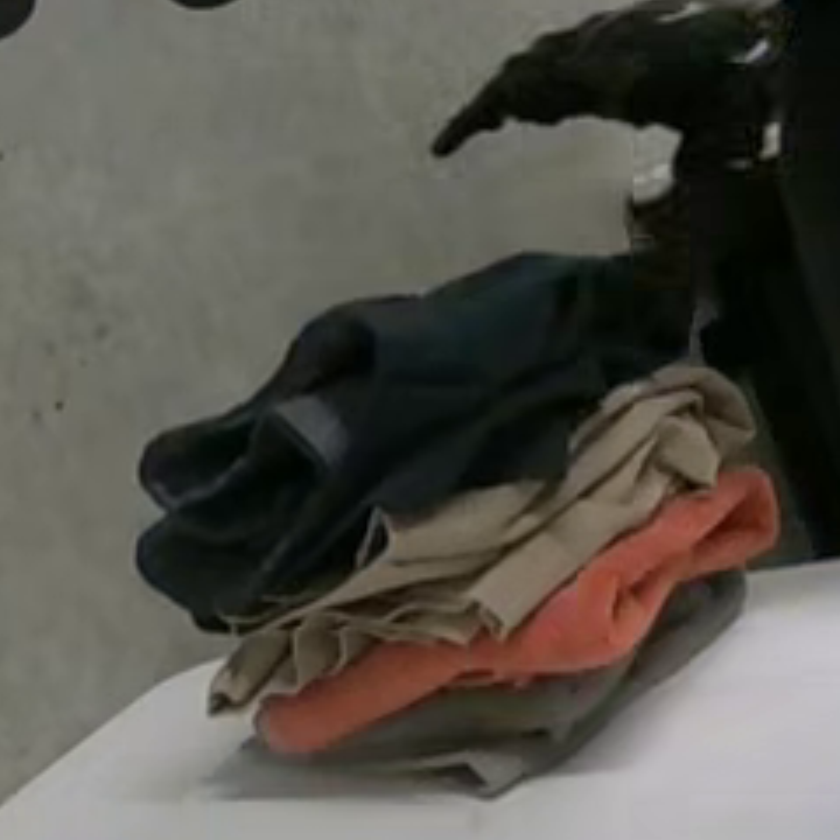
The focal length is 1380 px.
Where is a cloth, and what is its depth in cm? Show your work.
Pixel: (712, 530)
Edge pixels: (294, 754), (774, 516)
Apparent size = √((774 - 294)² + (754 - 516)²) = 536 px
True size ≈ 24.7 cm
Depth = focal length × true size / apparent size = 1380 × 24.7 / 536 = 63.6 cm
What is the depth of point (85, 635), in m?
0.953
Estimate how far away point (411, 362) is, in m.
0.574
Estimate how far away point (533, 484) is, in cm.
56.6
